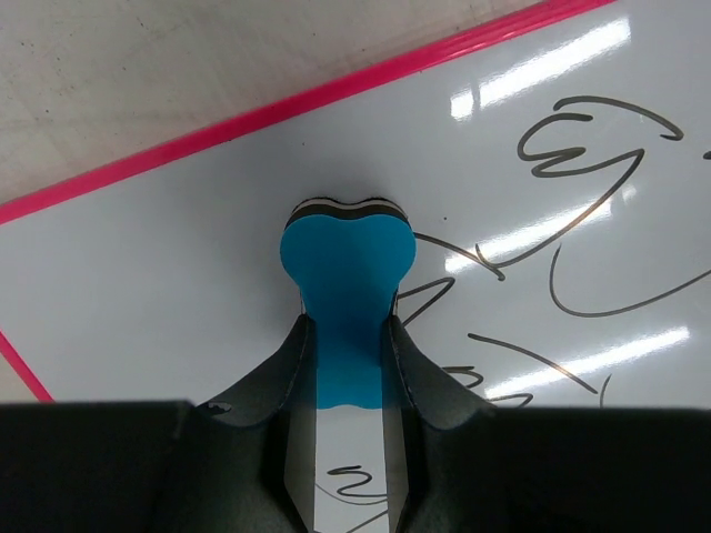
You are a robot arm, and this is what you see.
The actual distance between the point at x=637, y=100 and the point at x=573, y=191 is close to 3 centimeters.
The actual distance between the point at x=580, y=300 and the point at x=541, y=86 is close to 7 centimeters.
The actual distance between the point at x=292, y=257 and the point at x=590, y=42 is close to 10 centimeters.
The camera's distance to the point at x=580, y=300 comes out to 15 centimeters.
